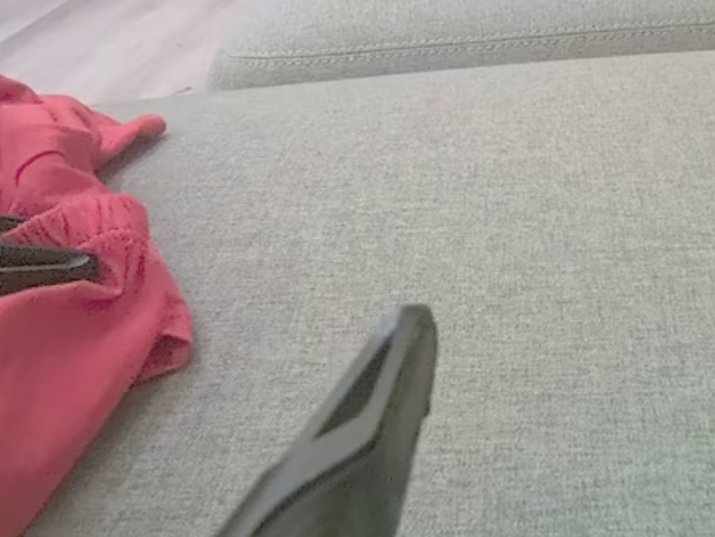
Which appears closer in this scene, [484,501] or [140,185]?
[484,501]

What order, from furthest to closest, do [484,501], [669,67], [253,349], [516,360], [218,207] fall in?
1. [669,67]
2. [218,207]
3. [253,349]
4. [516,360]
5. [484,501]

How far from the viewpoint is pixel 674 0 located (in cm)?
51.3

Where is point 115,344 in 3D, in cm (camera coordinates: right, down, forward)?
(-5.8, 1.9, 21.7)

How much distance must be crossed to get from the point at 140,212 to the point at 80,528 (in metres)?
0.087

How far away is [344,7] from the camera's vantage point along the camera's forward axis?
0.603 meters

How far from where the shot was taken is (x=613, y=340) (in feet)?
0.661

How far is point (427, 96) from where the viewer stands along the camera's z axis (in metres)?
0.371

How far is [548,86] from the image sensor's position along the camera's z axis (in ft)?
1.175

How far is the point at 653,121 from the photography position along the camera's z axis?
0.298 metres

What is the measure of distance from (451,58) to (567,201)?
328 mm

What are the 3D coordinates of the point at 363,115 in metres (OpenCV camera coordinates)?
(0.003, -0.067, 0.357)

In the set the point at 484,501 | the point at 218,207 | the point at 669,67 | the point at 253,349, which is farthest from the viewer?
the point at 669,67

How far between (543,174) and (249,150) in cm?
12.7

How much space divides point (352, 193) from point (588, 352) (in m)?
0.121

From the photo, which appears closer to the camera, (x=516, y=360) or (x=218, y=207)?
(x=516, y=360)

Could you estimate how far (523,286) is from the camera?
0.227 m

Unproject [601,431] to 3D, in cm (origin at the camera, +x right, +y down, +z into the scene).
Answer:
(5.7, 3.9, 18.0)

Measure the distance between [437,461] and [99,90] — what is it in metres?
1.540

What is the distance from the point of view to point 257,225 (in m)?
0.285

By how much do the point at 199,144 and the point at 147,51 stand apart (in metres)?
1.487

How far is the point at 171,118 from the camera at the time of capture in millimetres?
398

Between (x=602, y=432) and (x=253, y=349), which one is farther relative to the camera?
(x=253, y=349)
